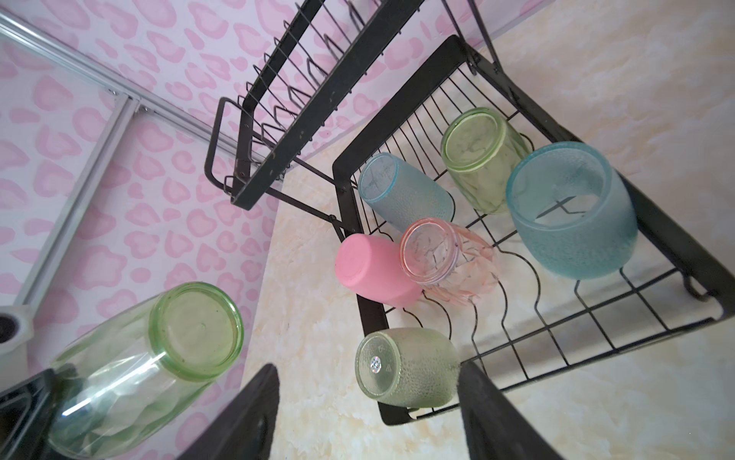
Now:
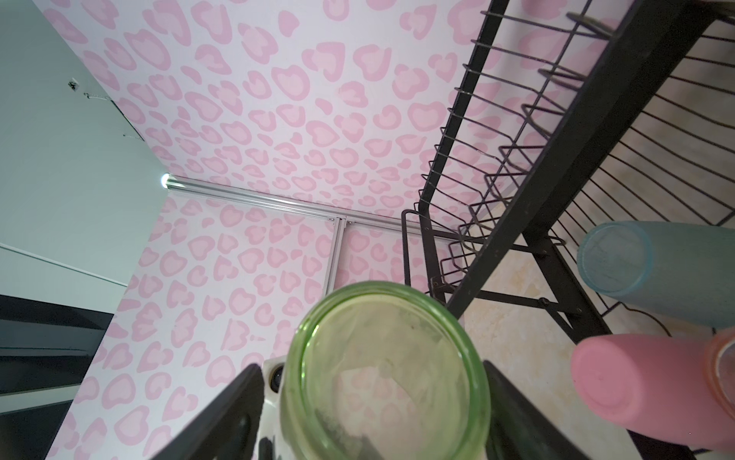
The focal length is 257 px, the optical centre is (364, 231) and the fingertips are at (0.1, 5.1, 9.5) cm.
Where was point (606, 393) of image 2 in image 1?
[351, 268]
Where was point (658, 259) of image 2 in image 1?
[398, 179]
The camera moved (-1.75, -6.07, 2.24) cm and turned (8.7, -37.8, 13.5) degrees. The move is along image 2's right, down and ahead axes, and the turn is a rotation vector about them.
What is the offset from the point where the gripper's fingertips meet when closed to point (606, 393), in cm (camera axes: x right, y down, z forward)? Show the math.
In image 1: (351, 268)
Lens distortion: small, but non-square pixels can throw off triangulation
Estimated depth ≈ 20.6 cm
Right of the camera ≈ 19.5 cm
Down from the camera ≈ 12.2 cm
From the fingertips = (right, down, depth) − fingertips = (19.5, 12.2, 20.6) − (0.1, 5.1, 9.5) = (19.4, 7.1, 11.1) cm
Is that point where the fingertips would close? no
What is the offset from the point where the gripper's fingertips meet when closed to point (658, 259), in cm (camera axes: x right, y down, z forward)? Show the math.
In image 1: (398, 179)
Lens distortion: small, but non-square pixels can throw off triangulation
Estimated depth ≈ 18.2 cm
Right of the camera = (x − centre x) × depth / focal length = (658 − 364) × 18.2 / 257 = 20.8 cm
Down from the camera = (y − centre y) × depth / focal length = (259 − 231) × 18.2 / 257 = 2.0 cm
From the fingertips = (right, down, depth) − fingertips = (20.8, 2.0, 18.2) − (0.1, 5.1, 9.5) = (20.7, -3.1, 8.7) cm
Is that point where the fingertips would close? no
